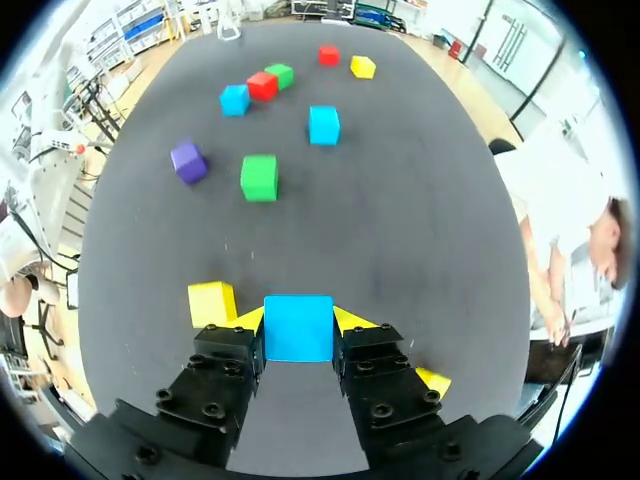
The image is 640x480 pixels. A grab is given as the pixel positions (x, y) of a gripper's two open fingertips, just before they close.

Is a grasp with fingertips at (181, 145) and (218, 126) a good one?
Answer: No

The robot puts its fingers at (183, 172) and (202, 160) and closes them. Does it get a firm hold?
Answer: No

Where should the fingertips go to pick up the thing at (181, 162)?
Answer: [[173, 177], [213, 155]]

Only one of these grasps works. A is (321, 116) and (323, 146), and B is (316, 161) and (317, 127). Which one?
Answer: A

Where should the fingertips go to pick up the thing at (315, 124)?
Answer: [[300, 129], [343, 132]]

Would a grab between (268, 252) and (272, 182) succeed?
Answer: No

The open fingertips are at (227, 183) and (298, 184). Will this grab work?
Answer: Yes

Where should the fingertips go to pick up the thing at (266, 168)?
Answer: [[236, 184], [288, 183]]

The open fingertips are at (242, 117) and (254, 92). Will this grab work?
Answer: No

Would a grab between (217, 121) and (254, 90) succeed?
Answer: No

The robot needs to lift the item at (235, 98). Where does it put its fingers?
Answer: [[219, 104], [255, 104]]

